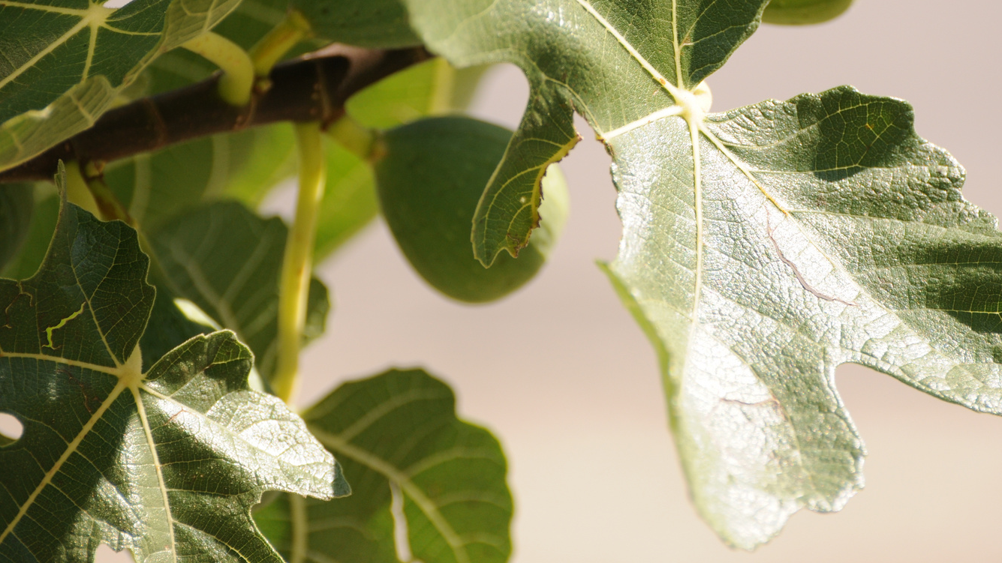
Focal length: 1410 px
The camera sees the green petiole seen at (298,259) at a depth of 0.36 meters.
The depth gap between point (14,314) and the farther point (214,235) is 0.14 meters.
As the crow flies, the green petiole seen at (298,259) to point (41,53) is 0.11 meters.
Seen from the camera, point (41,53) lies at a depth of 0.27 meters.
